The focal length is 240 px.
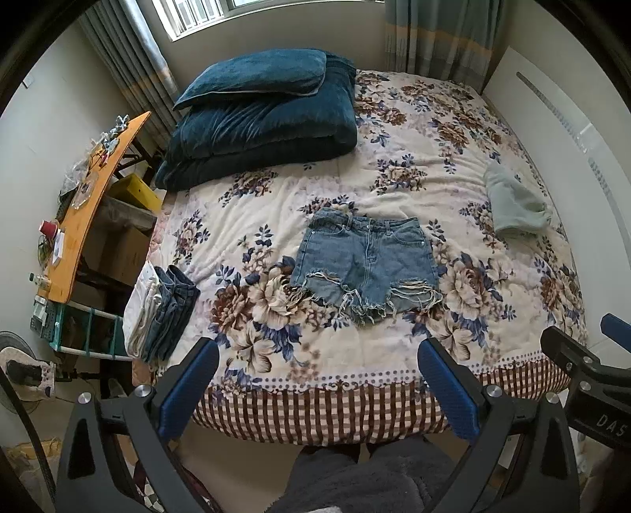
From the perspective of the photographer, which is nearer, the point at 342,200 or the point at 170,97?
the point at 342,200

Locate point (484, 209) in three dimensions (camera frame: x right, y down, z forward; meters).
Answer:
(0.650, -0.231, 0.763)

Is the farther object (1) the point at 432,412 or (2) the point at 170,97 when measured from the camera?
(2) the point at 170,97

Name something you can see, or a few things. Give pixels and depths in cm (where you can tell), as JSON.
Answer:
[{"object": "orange table", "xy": [82, 212]}, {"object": "folded grey-green garment", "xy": [513, 205], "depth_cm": 65.6}, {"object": "floral bed", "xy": [276, 205], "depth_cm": 82.8}]

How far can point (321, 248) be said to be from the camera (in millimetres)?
748

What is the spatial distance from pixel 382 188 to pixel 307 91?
49.1 centimetres

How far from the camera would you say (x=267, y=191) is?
2.798ft

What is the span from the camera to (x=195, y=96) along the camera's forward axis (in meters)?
0.764

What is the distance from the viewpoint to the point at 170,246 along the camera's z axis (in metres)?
0.851

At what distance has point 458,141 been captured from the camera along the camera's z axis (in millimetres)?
880

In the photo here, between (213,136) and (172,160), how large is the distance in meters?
0.234

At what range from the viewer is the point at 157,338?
663mm

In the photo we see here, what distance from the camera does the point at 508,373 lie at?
55.1cm

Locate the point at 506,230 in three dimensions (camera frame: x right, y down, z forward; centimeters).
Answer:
(71.9, -14.5, 70.8)

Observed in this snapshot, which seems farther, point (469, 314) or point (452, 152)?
point (452, 152)

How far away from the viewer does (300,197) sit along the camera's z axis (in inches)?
32.89

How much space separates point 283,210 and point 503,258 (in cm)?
81.8

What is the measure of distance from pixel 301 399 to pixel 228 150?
897 millimetres
